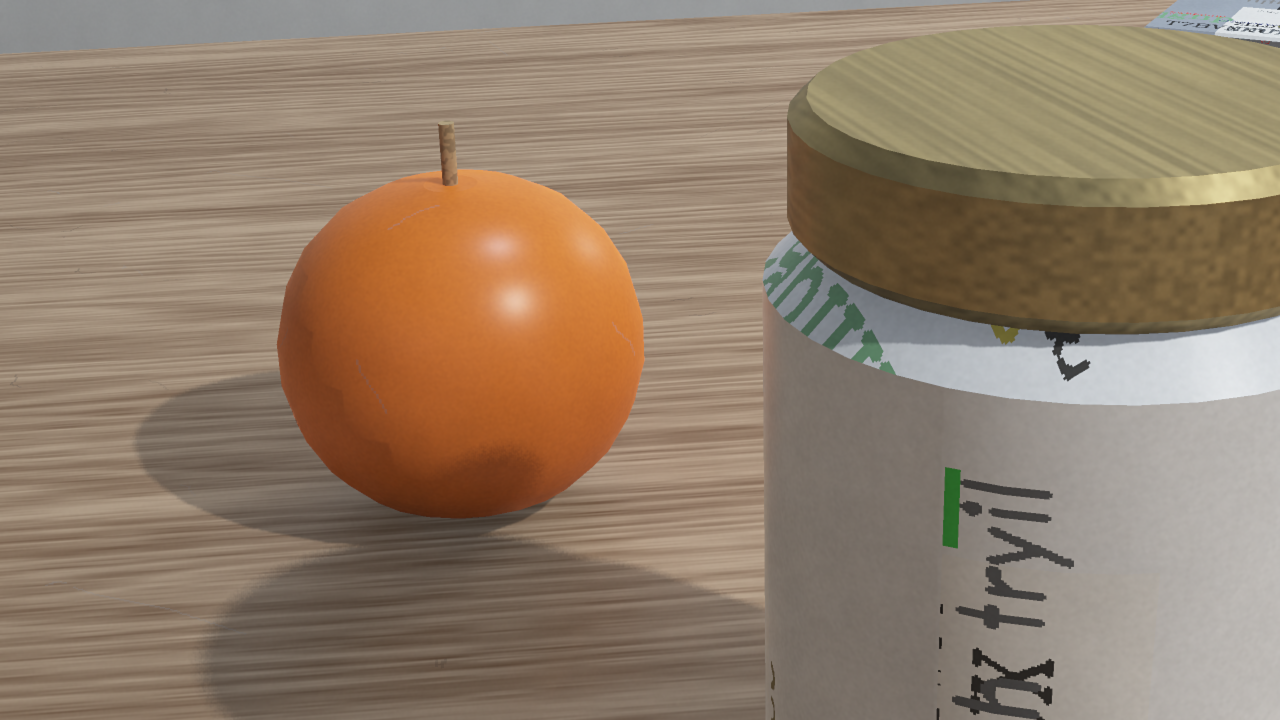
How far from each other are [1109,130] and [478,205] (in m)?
0.14

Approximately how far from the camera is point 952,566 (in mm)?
187

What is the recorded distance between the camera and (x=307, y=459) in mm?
347

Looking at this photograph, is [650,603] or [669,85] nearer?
[650,603]

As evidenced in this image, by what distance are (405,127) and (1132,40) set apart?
0.34 meters

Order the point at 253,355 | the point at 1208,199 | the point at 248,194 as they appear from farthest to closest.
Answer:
the point at 248,194
the point at 253,355
the point at 1208,199

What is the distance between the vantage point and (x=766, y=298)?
0.667 ft

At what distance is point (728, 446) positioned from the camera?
1.137 feet

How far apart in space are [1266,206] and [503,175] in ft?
0.55

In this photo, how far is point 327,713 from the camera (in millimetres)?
272

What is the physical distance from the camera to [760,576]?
0.30m

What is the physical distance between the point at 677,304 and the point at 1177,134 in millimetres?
231

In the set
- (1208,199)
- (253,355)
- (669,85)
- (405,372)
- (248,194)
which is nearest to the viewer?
(1208,199)

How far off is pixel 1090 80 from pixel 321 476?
7.11 inches

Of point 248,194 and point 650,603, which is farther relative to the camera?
point 248,194

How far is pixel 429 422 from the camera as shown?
0.29m

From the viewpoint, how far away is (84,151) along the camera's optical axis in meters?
0.53

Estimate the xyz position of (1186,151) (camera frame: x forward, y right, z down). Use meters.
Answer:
(0.178, 0.050, -0.019)

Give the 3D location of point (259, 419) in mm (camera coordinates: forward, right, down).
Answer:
(363, -72, 11)

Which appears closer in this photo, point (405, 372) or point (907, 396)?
point (907, 396)

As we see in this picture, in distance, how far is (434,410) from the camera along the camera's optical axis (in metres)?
0.29

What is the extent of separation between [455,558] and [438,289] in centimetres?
4.7

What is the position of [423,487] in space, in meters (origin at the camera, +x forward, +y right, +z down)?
(0.303, -0.034, 0.020)
